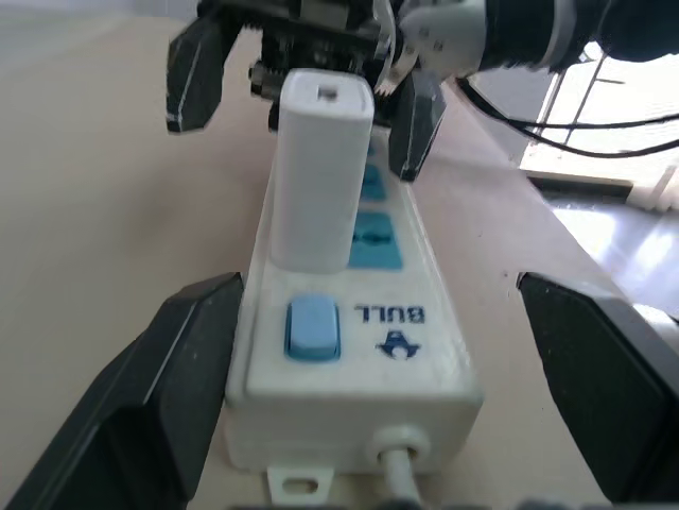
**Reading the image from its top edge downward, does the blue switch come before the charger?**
no

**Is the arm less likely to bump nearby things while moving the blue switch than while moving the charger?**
yes

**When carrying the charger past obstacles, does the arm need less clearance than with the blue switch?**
no

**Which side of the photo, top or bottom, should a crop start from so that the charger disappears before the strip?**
top

